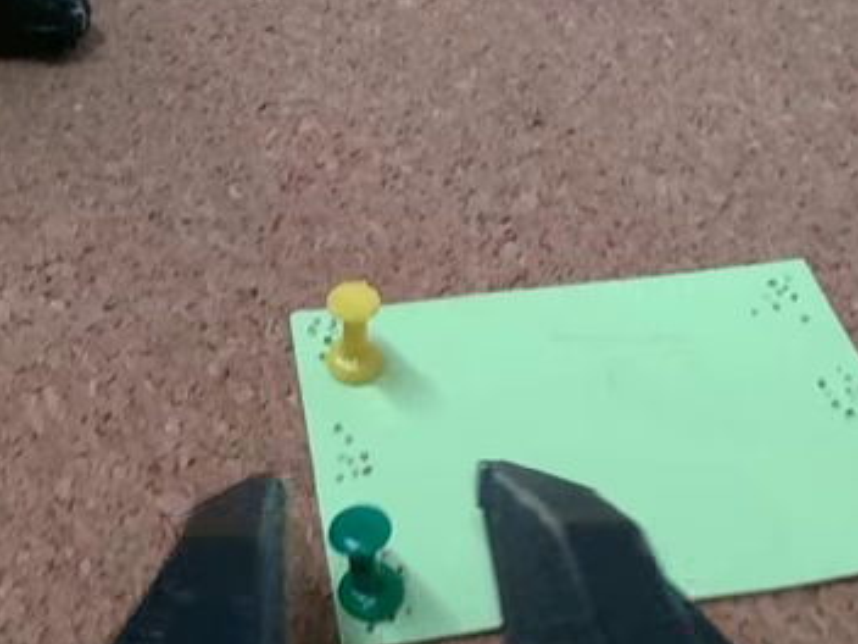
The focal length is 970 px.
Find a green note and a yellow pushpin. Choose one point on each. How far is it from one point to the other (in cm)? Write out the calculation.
Green note: pixel (708, 398), depth ≈ 12.5 cm
Yellow pushpin: pixel (357, 362), depth ≈ 12.7 cm
Gap across the image ≈ 4.6 cm
Depth gap = 12.7 − 12.5 = 0.2 cm
Total distance = √(gap across the image² + depth gap²) = √(4.6² + 0.2²) = 4.6 cm
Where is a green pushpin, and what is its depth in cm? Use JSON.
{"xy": [371, 593], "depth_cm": 10.7}
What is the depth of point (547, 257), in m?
0.14
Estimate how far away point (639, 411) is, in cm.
12.4
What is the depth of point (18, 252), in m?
0.14
